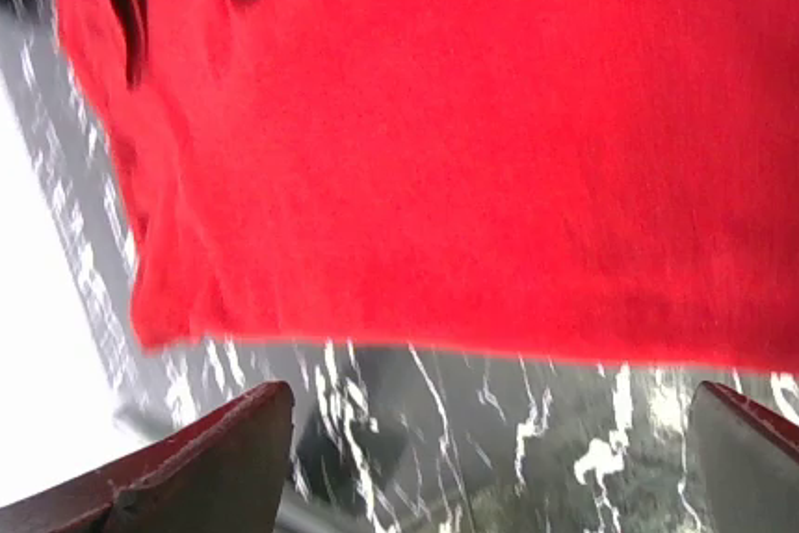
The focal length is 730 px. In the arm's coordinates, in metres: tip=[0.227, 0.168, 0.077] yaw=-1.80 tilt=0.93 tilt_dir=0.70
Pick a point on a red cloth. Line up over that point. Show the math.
Red cloth: pixel (710, 108)
Spot straight below the gripper: (650, 329)
Offset right in the picture ≈ 0.011 m
Offset up in the picture ≈ 0.055 m
Picture right, in the arm's axes = (cos(yaw), sin(yaw)) = (cos(-1.80), sin(-1.80)) = (-0.227, -0.974)
Picture up, in the arm's axes = (-sin(yaw), cos(yaw)) = (0.974, -0.227)
Move = offset right × picture right + offset up × picture up = 0.011 × (-0.227, -0.974) + 0.055 × (0.974, -0.227) = (0.051, -0.023) m
Target = tip + move = (0.227, 0.168) + (0.051, -0.023) = (0.278, 0.145) m
Length of the move = √(0.051² + (-0.023)²) = 0.056 m
Lined up before the move (within 0.02 m)? 0.056 ≥ 0.02, so no
